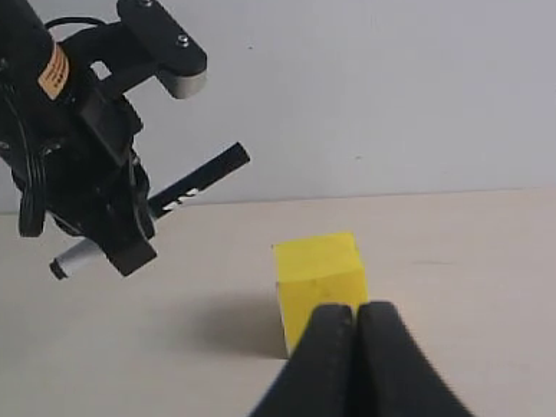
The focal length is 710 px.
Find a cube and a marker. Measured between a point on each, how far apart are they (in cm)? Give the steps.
Cube: at (315, 282), depth ~ 43.8 cm
Marker: at (183, 193), depth ~ 43.4 cm
Gap in the image plane ~ 9.8 cm
Depth gap = 43.8 - 43.4 = 0.4 cm
Distance = sqrt(gap in the image plane**2 + depth gap**2) = sqrt(9.8**2 + 0.4**2) = 9.8 cm
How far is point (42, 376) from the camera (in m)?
0.481
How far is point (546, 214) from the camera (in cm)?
63.7
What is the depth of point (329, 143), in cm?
70.4
